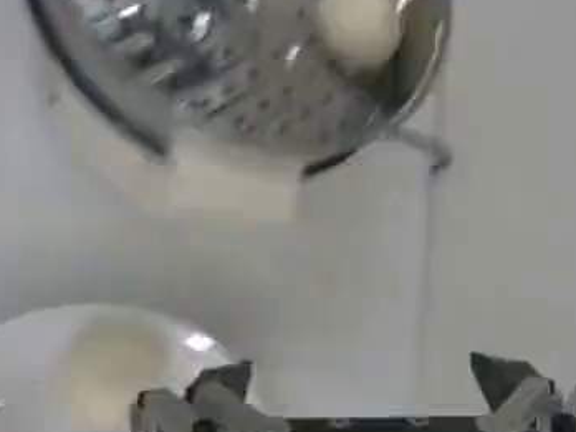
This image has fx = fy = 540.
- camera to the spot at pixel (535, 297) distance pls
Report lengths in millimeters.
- ~469 millimeters
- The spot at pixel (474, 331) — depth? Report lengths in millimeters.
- ~532 millimeters
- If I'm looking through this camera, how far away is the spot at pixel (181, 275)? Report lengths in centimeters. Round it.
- ~51 centimeters
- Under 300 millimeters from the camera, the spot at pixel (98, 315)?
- No
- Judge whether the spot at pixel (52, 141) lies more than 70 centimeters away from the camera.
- No
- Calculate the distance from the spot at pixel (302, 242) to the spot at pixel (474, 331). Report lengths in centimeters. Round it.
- ~20 centimeters
